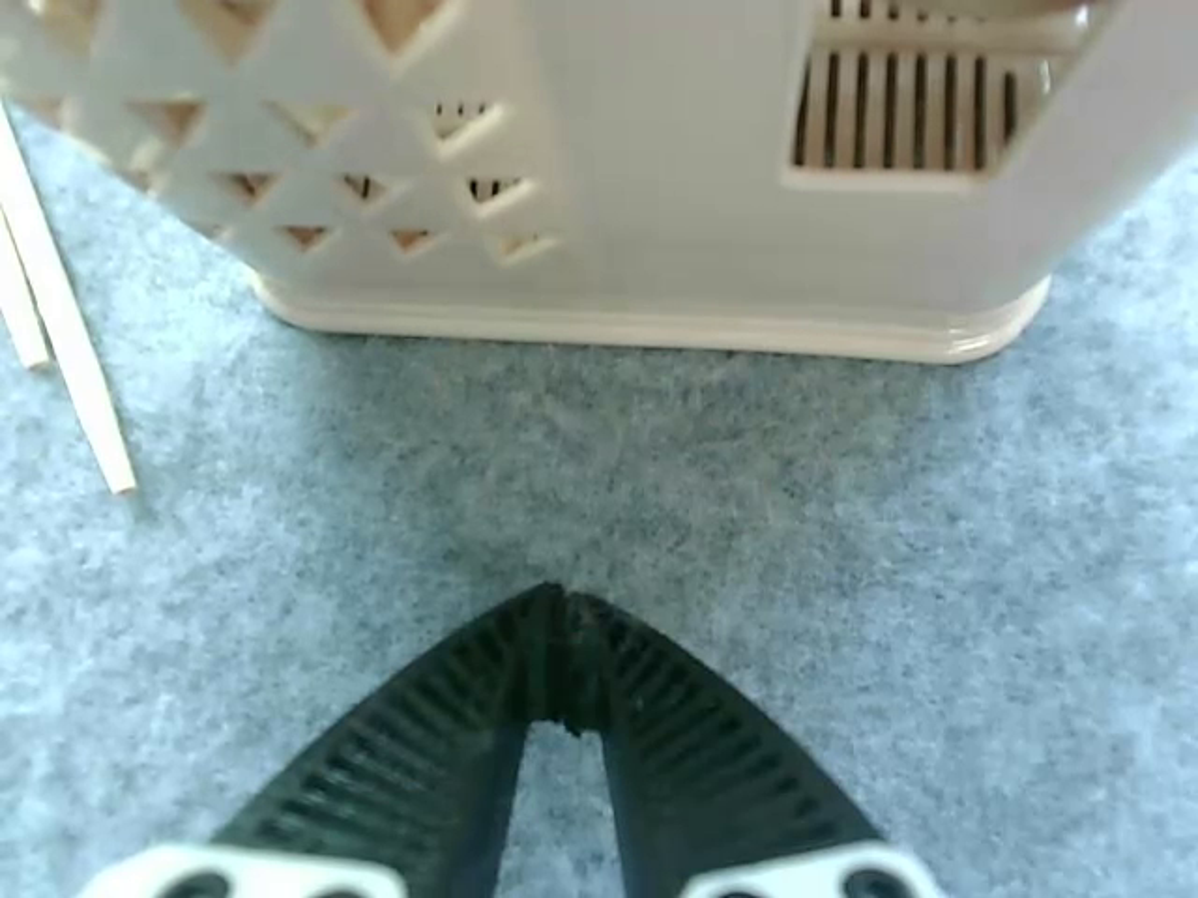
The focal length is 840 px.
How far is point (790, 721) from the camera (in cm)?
13.6
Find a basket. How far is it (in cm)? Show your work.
Location: (618, 186)
Edges: (124, 181), (1152, 181)
Size in the image = 1152 - 124 = 1028 px
Real size ≈ 12.4 cm
Depth = focal length × real size / size in the image = 840 × 12.4 / 1028 = 10.1 cm
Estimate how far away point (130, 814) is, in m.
0.142
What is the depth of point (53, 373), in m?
0.160
